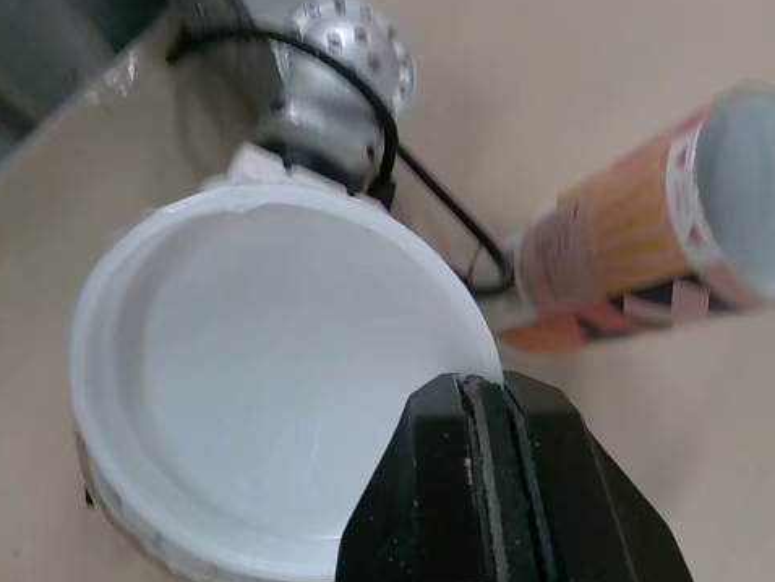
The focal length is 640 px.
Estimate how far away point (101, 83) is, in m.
0.25
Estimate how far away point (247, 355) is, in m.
0.10
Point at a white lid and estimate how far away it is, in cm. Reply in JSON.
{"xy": [256, 331], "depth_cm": 10.4}
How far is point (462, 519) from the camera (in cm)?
6.2
